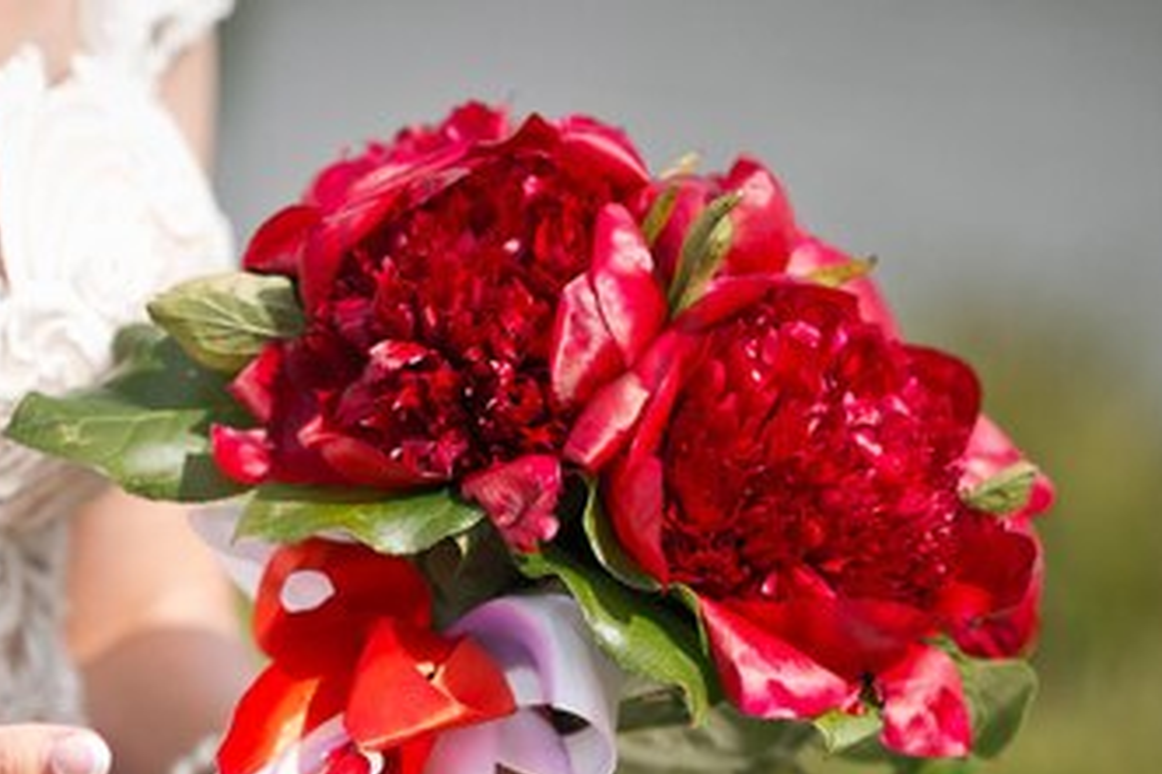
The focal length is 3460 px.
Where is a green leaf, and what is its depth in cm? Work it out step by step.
Location: (358, 516)
Opposite edges: (243, 513), (481, 520)
Apparent size = sqrt((481 - 243)^2 + (520 - 513)^2) = 238 px
Physical size: about 7.1 cm
Distance from the camera = focal length * physical size / apparent size = 3460 * 7.1 / 238 = 103.2 cm
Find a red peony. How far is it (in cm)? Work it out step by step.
Location: (824, 509)
Opposite edges: (694, 309), (967, 744)
Apparent size = sqrt((967 - 694)^2 + (744 - 309)^2) = 514 px
Physical size: about 15.2 cm
Distance from the camera = focal length * physical size / apparent size = 3460 * 15.2 / 514 = 102.3 cm
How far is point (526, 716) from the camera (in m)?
1.073
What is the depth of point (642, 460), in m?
1.007
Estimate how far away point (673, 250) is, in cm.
103.4
